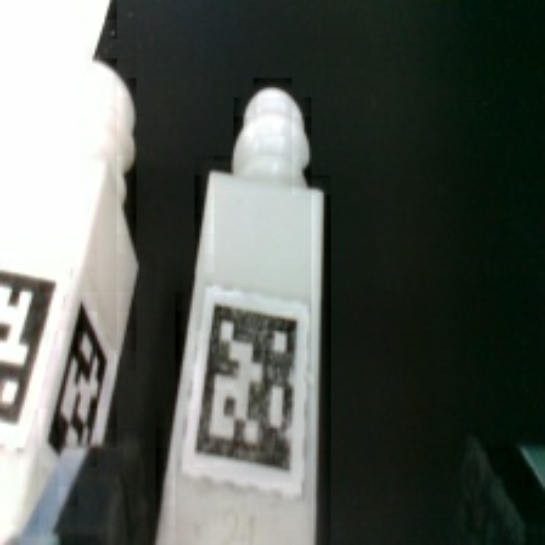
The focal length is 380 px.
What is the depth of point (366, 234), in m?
0.13
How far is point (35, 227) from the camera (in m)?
0.09
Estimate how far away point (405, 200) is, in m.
0.14
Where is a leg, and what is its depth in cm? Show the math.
Location: (263, 293)
Edges: (194, 316), (318, 320)
Apparent size = sqrt((318 - 194)^2 + (320 - 316)^2) = 124 px
Real size ≈ 2.8 cm
Depth = focal length * real size / apparent size = 380 * 2.8 / 124 = 8.6 cm
